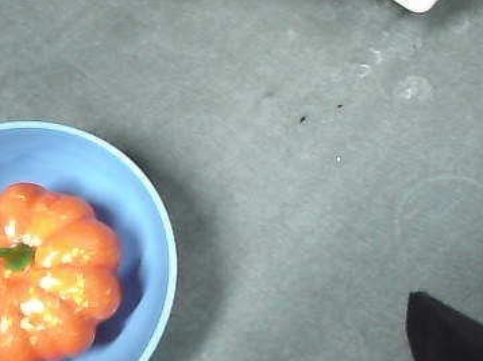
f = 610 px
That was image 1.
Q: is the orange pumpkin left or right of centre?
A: left
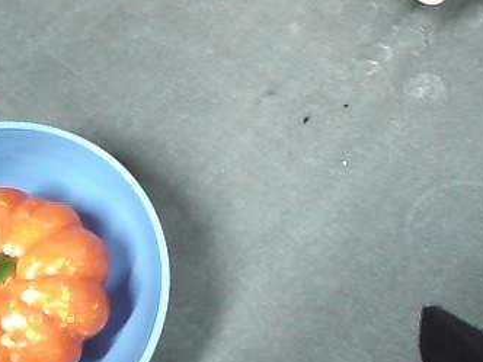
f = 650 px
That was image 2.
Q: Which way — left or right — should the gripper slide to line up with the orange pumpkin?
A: left
